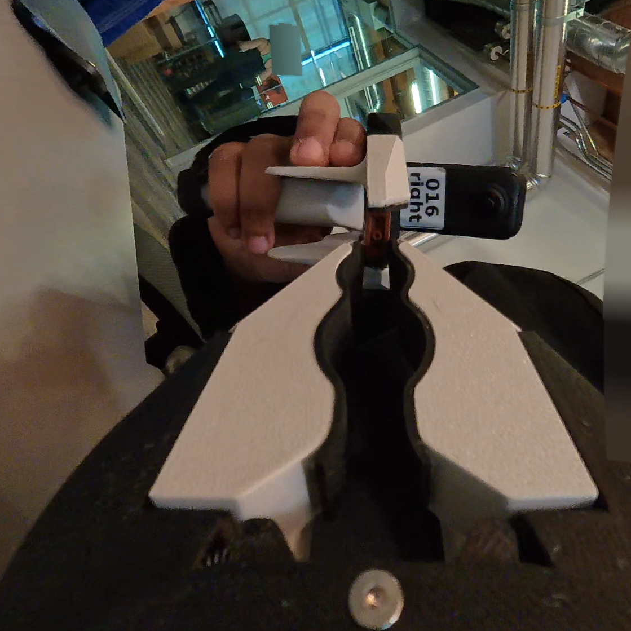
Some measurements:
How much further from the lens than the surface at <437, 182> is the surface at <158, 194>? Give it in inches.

121

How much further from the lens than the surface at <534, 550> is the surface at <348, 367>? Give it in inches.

11

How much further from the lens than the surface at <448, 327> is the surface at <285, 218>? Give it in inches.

6

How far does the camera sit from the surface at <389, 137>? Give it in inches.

7

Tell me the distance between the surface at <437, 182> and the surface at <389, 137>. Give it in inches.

4

